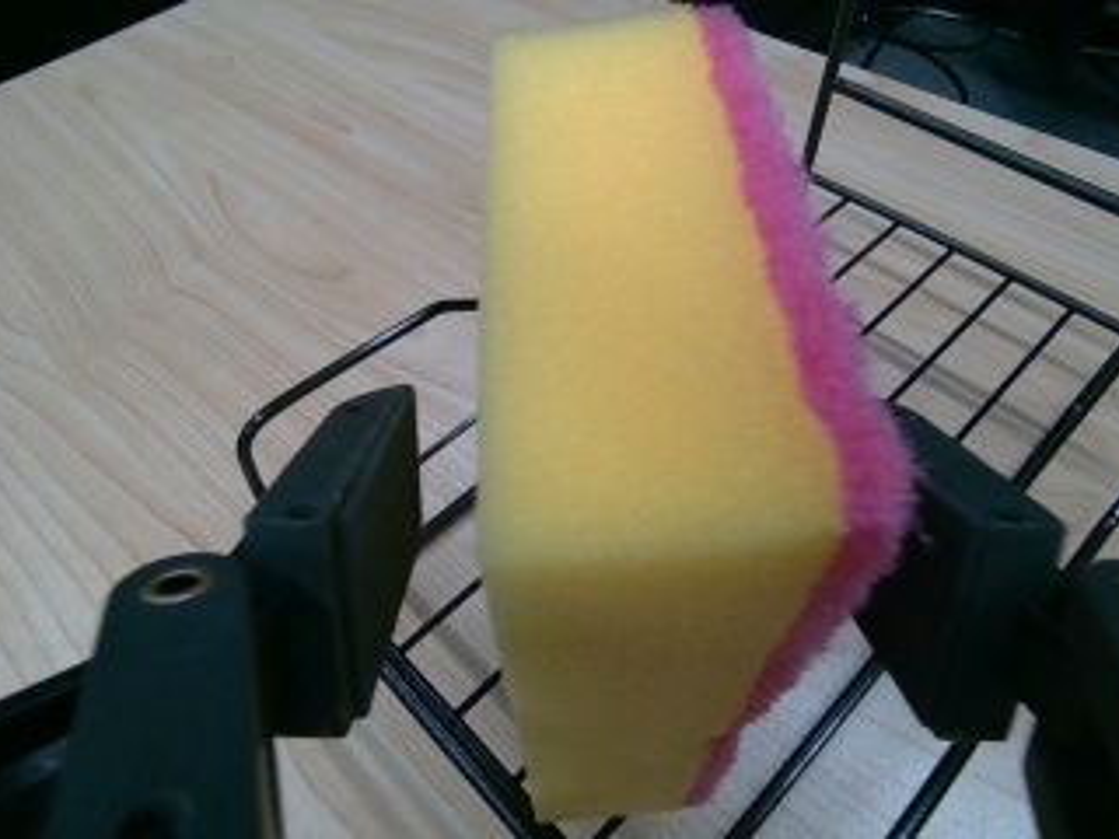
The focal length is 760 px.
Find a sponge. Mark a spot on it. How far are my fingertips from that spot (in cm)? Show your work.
Where the fingertips would meet: at (614, 477), depth: about 11.2 cm
Sponge: at (697, 463), depth: about 5.1 cm
Ahead = object depth - fingertip depth = 5.1 - 11.2 = -6.1 cm
Right of the fingertips: about 0.1 cm
Down from the fingertips: about -0.5 cm
Distance = sqrt(ahead^2 + right^2 + down^2) = sqrt((-6.1)^2 + 0.1^2 + (-0.5)^2) = 6.1 cm
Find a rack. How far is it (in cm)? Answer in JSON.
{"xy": [1026, 379], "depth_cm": 23.3}
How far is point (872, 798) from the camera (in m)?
0.17
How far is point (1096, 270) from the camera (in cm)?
25.9
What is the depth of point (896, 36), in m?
1.58
